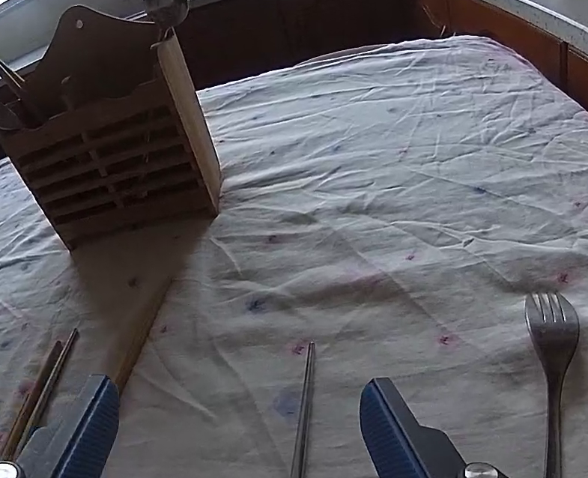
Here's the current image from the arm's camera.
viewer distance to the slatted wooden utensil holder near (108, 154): 321 millimetres
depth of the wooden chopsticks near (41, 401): 238 millimetres
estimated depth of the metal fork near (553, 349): 187 millimetres
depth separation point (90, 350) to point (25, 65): 1118 millimetres
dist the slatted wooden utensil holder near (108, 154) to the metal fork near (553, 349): 314 millimetres
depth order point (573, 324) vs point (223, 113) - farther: point (223, 113)
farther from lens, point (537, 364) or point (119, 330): point (119, 330)
